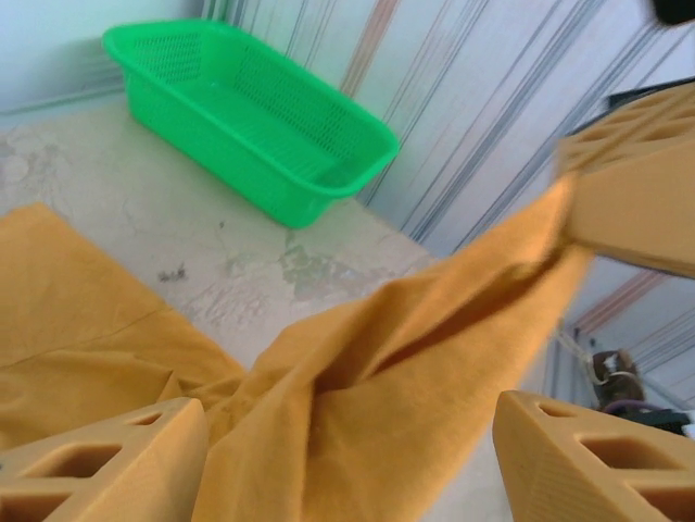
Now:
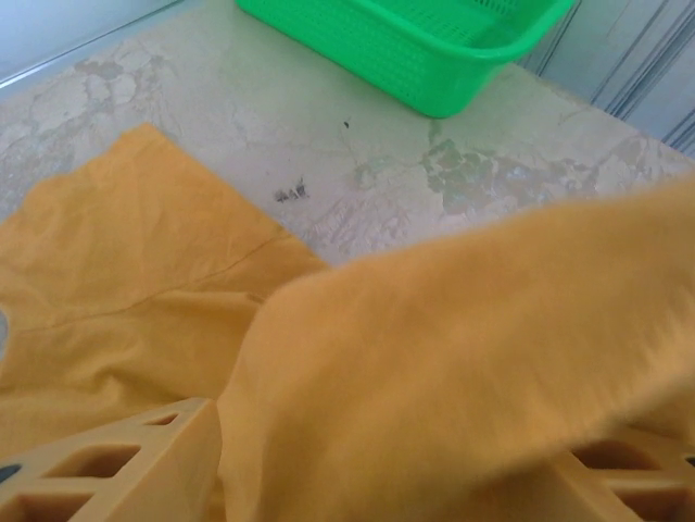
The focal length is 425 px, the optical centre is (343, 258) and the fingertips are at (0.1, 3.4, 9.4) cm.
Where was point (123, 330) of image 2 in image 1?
[7, 384]
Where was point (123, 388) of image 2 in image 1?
[3, 435]
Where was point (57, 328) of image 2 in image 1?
out of view
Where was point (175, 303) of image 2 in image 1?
[61, 361]
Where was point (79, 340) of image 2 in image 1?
out of view
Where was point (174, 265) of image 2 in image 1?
[60, 329]
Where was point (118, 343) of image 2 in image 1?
[3, 395]
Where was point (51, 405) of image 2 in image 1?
out of view
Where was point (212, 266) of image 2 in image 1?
[98, 331]
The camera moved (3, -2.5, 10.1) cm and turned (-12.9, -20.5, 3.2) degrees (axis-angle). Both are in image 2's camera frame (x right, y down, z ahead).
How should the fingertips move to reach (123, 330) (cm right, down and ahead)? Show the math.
In image 1: (7, 384)
Lens distortion: small
Corrected for the turn = (7, 384) rotated by (12.9, 20.5, -3.2) degrees = (217, 282)
Parallax in x = 217 - 123 = 94 px
Pixels from centre = 217 - 343 = -126 px
Depth = (focal length · move right - pixels from centre · move ahead) / parallax = (425 · 3 - (-126) · 10.1) / 94 = (1275 - (-1272.6)) / 94 = 2547.6 / 94 = 27.1 cm
Right of the camera ≈ -14.2 cm
Down from the camera ≈ 4.6 cm
From the fingertips = (right, down, depth) - fingertips = (-14.2, 4.6, 27.1) - (0.1, 3.4, 9.4) = (-14.3, 1.2, 17.7) cm
Between the fingers? no
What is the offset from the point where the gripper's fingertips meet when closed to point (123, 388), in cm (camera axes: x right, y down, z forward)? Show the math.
In image 1: (3, 435)
Lens distortion: small
Corrected for the turn = (3, 435) rotated by (12.9, 20.5, -3.2) degrees = (221, 321)
Parallax in x = 221 - 123 = 98 px
Pixels from centre = 221 - 343 = -122 px
Depth = (focal length · move right - pixels from centre · move ahead) / parallax = (425 · 3 - (-122) · 10.1) / 98 = (1275 - (-1232.2)) / 98 = 2507.2 / 98 = 25.6 cm
Right of the camera ≈ -13.4 cm
Down from the camera ≈ 7.9 cm
From the fingertips = (right, down, depth) - fingertips = (-13.4, 7.9, 25.6) - (0.1, 3.4, 9.4) = (-13.5, 4.5, 16.2) cm
Between the fingers? no
